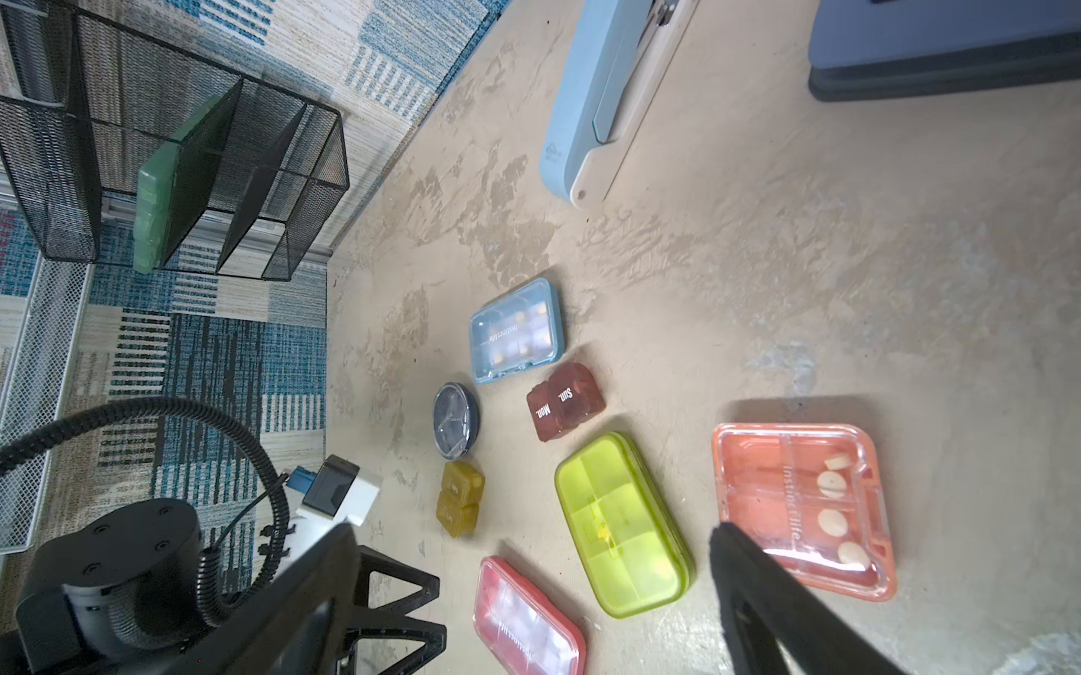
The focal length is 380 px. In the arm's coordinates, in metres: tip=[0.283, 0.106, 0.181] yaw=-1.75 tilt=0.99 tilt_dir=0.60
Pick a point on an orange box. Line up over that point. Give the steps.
Orange box: at (802, 509)
Spot straight below the gripper: (752, 476)
Gap right in the picture ≈ 0.020 m
Gap up in the picture ≈ -0.012 m
Picture right, in the arm's axes = (cos(yaw), sin(yaw)) = (cos(-1.75), sin(-1.75)) = (-0.178, -0.984)
Picture up, in the arm's axes = (-sin(yaw), cos(yaw)) = (0.984, -0.178)
Move = gap right · picture right + gap up · picture up = 0.020 · (-0.178, -0.984) + (-0.012) · (0.984, -0.178) = (-0.015, -0.018) m
Target = tip + move = (0.283, 0.106) + (-0.015, -0.018) = (0.268, 0.088) m
Distance to move = √((-0.015)² + (-0.018)²) = 0.023 m
Already lined up (within 0.02 m)? 0.023 ≥ 0.02, so no
